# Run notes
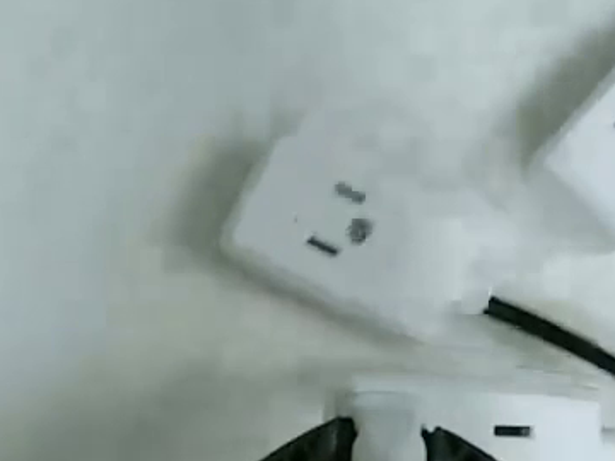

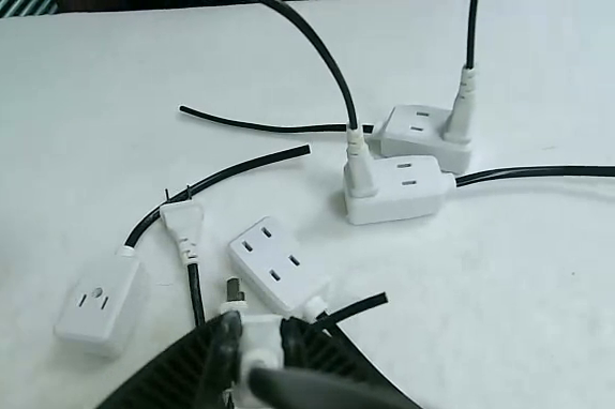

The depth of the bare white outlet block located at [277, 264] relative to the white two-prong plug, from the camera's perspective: farther.
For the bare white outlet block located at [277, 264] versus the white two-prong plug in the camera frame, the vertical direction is up.
